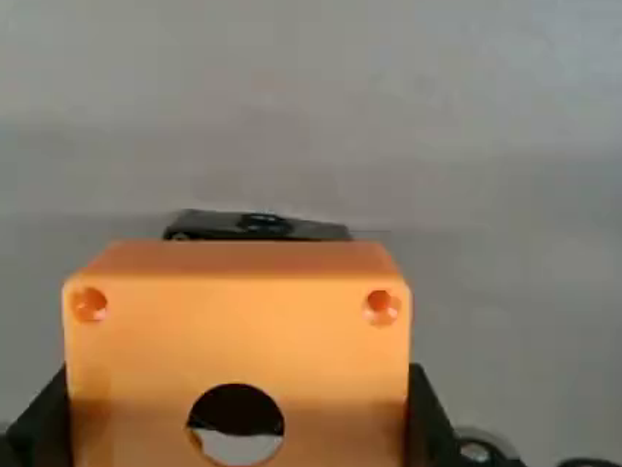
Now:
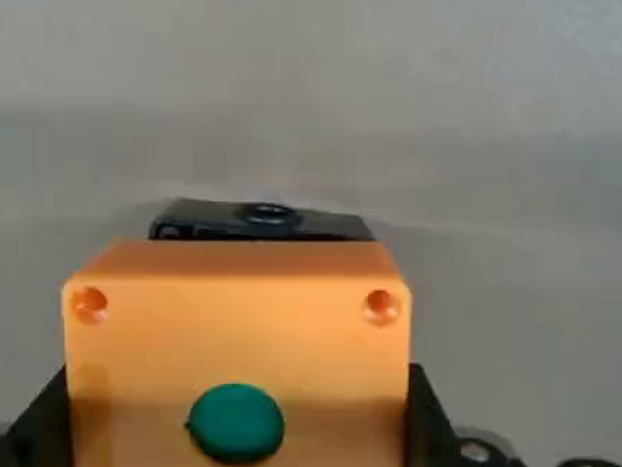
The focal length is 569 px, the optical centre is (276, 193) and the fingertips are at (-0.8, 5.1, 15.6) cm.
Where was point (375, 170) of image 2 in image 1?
[360, 184]
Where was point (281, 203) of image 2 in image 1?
[274, 213]
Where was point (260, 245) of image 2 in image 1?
[261, 245]
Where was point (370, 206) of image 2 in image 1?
[357, 215]
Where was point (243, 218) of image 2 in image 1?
[243, 226]
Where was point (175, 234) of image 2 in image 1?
[183, 241]
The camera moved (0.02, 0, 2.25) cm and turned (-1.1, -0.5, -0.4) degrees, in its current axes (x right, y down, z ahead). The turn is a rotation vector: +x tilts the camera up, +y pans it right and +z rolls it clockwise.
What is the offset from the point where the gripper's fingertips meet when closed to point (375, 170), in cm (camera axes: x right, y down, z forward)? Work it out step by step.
Match in image 1: (360, 184)
Lens distortion: small
With the camera's turn undone = (360, 184) rotated by (1.1, 0.5, 0.4) degrees = (365, 174)
Shift in x = 365 − 375 = -10 px
Pixels from centre = 365 − 276 = 89 px
Depth = (focal length × move right − pixels from centre × move ahead) / shift = (569 × 0.02 − 89 × 2.25) / (-10) = (11.38 − 200.25) / (-10) = -188.87 / (-10) = 18.9 cm
Right of the camera = (x − centre x) × depth / focal length = (375 − 276) × 18.9 / 569 = 3.3 cm
Down from the camera = (y − centre y) × depth / focal length = (170 − 193) × 18.9 / 569 = -0.8 cm
Offset = (right, down, depth) − fingertips = (3.3, -0.8, 18.9) − (-0.8, 5.1, 15.6) = (4.1, -5.9, 3.3) cm
Would closing now pinch that exact spot? no
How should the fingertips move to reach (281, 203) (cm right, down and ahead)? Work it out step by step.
Match in image 1: (274, 213)
Lens distortion: small
With the camera's turn undone = (274, 213) rotated by (1.1, 0.5, 0.4) degrees = (279, 202)
Shift in x = 279 − 281 = -2 px, too small to triangulate
Depth by eye ≈ 19.7 cm
Right of the camera = (x − centre x) × depth / focal length = (281 − 276) × 19.7 / 569 = 0.2 cm
Down from the camera = (y − centre y) × depth / focal length = (203 − 193) × 19.7 / 569 = 0.3 cm
Offset = (right, down, depth) − fingertips = (0.2, 0.3, 19.7) − (-0.8, 5.1, 15.6) = (1.0, -4.8, 4.1) cm
Would closing now pinch that exact spot? no
